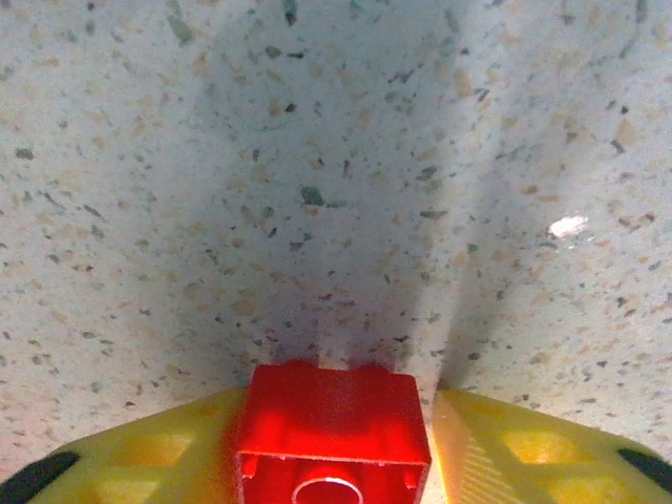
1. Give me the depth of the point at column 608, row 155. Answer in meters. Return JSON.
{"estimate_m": 0.066}
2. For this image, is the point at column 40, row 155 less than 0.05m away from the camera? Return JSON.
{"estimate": false}
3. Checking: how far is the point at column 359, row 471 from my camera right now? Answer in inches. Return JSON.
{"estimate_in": 3.1}
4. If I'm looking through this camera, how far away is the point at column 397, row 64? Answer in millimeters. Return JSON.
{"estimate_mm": 60}
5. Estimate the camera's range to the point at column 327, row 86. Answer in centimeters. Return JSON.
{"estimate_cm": 6.2}
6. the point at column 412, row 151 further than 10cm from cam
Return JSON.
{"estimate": false}
